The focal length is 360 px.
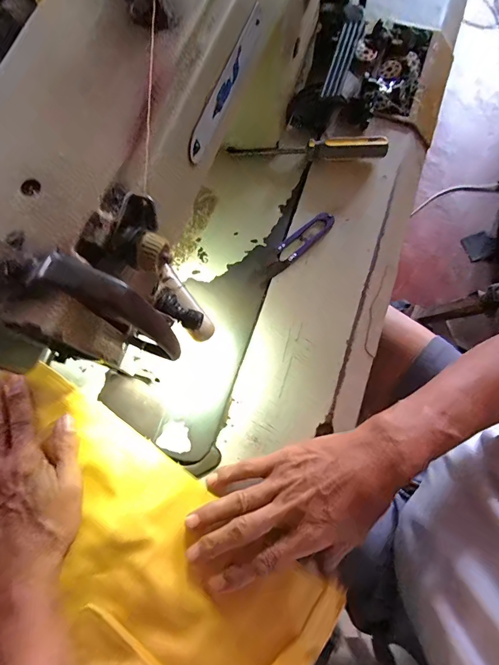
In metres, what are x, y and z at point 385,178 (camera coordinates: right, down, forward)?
(0.146, -0.166, 0.383)

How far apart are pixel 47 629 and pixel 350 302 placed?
0.349 meters

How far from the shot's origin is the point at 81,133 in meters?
0.144

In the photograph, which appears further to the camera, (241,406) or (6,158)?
(241,406)

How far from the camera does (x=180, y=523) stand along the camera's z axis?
0.296m

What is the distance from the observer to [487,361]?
306 millimetres

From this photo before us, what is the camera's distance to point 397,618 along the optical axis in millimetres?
406

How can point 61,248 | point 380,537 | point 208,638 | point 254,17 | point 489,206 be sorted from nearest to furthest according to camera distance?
point 61,248 → point 254,17 → point 208,638 → point 380,537 → point 489,206

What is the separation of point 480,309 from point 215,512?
2.626 ft

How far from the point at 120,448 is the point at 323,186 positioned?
0.332 metres

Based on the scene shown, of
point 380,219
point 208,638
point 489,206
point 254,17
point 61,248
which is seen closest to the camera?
point 61,248

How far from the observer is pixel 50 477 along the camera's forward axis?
287 millimetres

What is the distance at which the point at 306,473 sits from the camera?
279mm

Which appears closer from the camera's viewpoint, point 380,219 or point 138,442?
point 138,442

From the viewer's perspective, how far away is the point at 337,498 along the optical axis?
0.868 feet

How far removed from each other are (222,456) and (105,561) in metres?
0.122

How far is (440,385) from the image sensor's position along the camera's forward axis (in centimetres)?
30.7

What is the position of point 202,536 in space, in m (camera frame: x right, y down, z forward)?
(-0.037, 0.160, 0.279)

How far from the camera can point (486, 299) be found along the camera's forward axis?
80.1cm

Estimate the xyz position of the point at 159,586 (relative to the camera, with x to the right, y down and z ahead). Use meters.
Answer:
(-0.070, 0.199, 0.278)

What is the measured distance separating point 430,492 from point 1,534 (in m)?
0.403

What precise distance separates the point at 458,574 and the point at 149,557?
0.246 meters

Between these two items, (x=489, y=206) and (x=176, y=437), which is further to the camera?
(x=489, y=206)
